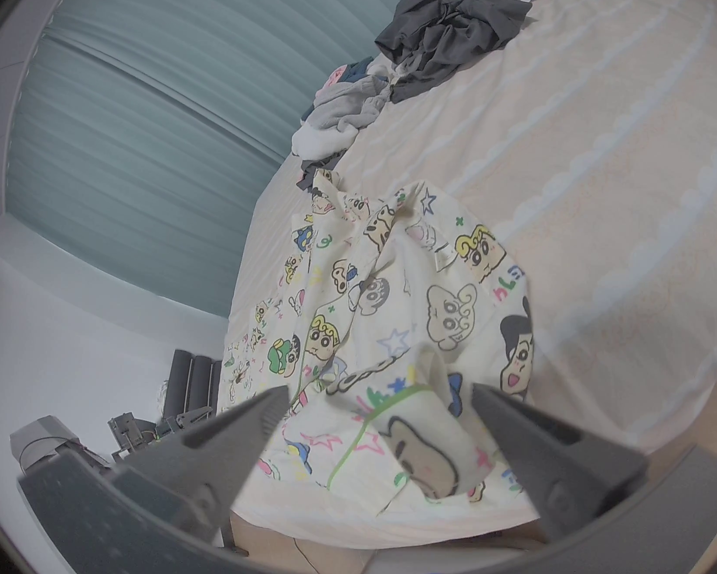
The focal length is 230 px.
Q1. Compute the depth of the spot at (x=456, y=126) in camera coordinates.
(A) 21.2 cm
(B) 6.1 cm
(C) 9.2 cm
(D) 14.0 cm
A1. (A)

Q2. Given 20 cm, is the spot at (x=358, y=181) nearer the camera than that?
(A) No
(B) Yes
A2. (A)

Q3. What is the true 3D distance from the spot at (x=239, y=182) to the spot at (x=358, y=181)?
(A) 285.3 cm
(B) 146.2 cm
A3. (B)

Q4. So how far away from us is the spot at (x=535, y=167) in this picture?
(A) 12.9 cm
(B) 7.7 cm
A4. (A)

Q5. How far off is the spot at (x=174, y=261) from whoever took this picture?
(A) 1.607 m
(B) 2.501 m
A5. (A)

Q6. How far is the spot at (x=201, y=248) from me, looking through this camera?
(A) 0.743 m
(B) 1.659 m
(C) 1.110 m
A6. (B)

